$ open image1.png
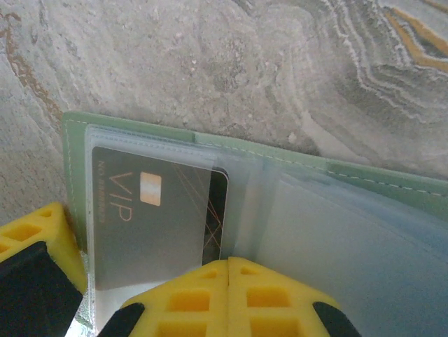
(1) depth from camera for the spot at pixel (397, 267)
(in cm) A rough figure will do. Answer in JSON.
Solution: {"value_cm": 8}
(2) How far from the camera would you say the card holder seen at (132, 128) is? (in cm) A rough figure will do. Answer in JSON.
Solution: {"value_cm": 10}
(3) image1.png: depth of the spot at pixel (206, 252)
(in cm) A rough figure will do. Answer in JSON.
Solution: {"value_cm": 9}
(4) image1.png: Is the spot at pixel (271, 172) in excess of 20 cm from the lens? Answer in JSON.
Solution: {"value": false}
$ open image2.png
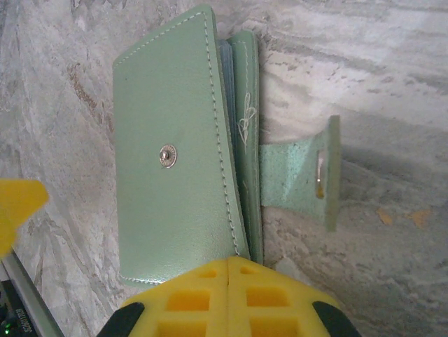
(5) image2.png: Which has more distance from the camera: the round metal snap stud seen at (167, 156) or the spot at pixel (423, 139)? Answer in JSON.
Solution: {"value": "round metal snap stud seen at (167, 156)"}
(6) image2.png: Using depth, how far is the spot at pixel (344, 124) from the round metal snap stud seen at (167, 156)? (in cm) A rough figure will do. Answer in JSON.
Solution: {"value_cm": 6}
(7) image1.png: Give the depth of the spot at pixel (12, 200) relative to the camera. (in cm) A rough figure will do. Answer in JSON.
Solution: {"value_cm": 15}
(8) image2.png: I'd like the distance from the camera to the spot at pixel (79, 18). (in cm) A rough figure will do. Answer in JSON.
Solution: {"value_cm": 22}
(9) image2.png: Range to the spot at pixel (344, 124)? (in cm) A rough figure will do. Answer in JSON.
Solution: {"value_cm": 8}
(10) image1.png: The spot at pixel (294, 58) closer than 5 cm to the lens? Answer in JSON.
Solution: {"value": false}
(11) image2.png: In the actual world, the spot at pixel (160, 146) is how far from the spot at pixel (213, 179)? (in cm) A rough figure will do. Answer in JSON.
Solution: {"value_cm": 3}
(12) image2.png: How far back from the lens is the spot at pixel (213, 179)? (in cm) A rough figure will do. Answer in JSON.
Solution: {"value_cm": 9}
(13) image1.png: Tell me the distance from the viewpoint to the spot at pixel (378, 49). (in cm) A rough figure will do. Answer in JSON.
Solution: {"value_cm": 7}
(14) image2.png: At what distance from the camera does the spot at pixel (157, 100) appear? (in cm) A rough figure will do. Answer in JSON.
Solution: {"value_cm": 11}
